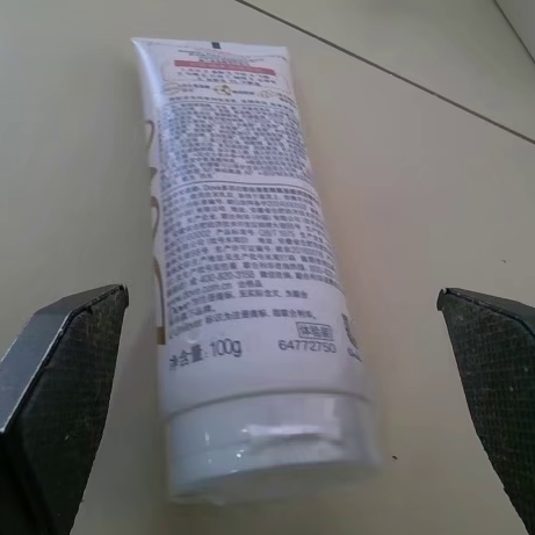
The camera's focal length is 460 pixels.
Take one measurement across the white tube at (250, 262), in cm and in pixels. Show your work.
Physical size ≈ 4.3 cm
Edge pixels: (156, 273), (333, 254)
Size in the image = √((333 - 156)² + (273 - 254)²) = 178 px
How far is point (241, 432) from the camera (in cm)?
8.1
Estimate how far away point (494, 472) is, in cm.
8.7
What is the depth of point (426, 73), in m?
0.20
